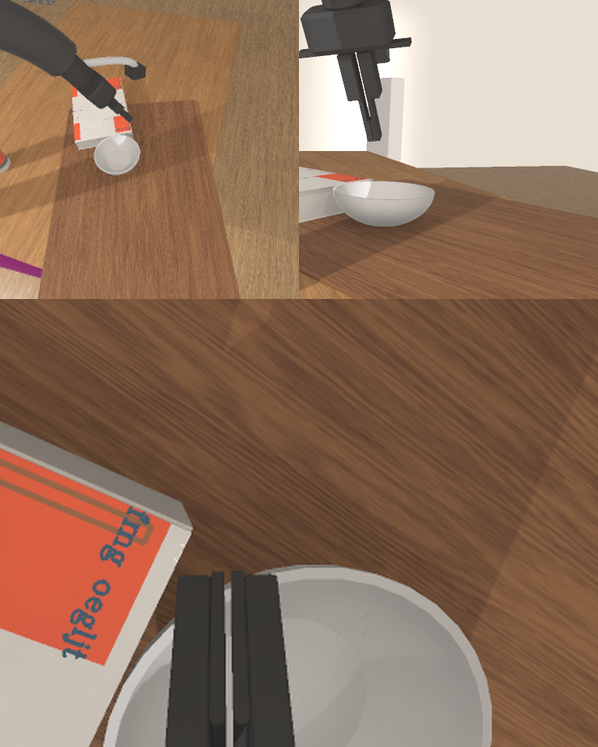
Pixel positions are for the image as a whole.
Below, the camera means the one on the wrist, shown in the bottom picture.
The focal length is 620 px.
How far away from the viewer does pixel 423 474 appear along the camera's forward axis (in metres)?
0.203

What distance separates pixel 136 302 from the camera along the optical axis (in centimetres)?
16.8

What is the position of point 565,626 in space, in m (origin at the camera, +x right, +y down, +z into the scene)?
(0.093, 0.037, 0.230)

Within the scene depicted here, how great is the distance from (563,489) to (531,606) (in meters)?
0.041

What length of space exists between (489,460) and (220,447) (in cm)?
8.8

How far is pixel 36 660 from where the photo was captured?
5.80 inches

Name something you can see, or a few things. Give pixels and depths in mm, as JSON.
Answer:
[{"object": "bowl", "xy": [353, 728], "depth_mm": 212}]

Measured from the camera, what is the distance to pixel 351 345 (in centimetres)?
18.7

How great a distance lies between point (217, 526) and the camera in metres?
0.188

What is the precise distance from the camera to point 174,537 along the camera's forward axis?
150 mm

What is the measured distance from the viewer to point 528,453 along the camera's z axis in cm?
21.1

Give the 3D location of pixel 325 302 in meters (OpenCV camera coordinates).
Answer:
(0.007, -0.064, 0.182)

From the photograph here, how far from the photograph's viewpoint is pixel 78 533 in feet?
0.471
